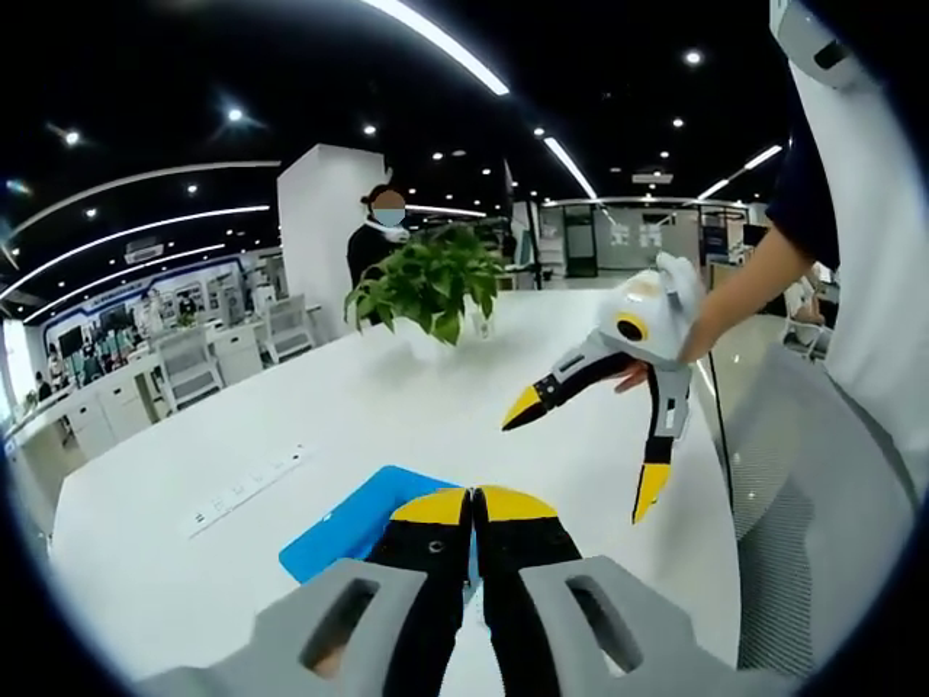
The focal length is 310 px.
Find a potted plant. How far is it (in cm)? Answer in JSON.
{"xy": [424, 283], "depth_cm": 66.1}
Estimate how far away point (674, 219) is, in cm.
447.6
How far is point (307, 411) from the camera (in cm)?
56.5
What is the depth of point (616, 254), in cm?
500.3
